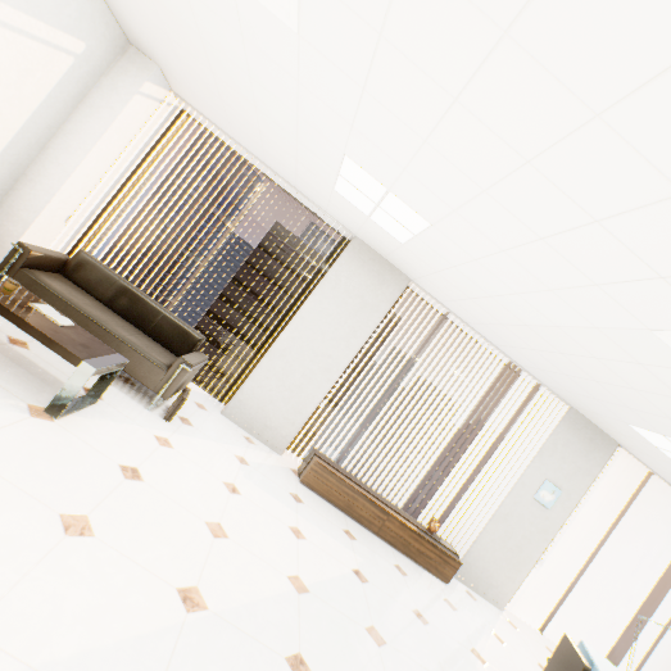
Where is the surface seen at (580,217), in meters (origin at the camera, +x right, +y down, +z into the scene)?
(1.37, -0.66, 2.27)

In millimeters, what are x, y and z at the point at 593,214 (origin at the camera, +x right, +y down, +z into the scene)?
(1385, -650, 2182)

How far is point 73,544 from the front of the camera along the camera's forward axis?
2124 millimetres

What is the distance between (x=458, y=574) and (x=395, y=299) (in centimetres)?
405

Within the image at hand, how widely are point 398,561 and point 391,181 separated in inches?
171

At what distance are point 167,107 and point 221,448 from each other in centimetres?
448

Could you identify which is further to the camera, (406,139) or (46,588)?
(406,139)

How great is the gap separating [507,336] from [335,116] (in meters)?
3.38

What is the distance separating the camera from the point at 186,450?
388 centimetres

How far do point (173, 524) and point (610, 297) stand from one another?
131 inches

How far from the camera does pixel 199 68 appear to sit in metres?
4.01

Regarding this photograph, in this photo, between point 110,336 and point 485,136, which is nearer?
point 485,136

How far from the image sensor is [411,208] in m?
3.63

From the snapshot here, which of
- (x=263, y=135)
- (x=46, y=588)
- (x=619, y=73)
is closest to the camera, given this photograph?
(x=619, y=73)

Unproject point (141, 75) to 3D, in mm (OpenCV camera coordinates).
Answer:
(-2249, -3035, 4746)

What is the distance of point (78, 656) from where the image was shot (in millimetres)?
1673

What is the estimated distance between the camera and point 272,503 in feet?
13.5

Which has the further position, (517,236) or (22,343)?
(22,343)

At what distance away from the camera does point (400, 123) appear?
8.55ft

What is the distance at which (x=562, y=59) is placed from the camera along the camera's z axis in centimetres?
155

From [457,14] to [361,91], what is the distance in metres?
1.00

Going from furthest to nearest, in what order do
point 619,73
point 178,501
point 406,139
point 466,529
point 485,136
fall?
point 466,529, point 178,501, point 406,139, point 485,136, point 619,73

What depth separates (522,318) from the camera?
4208 mm
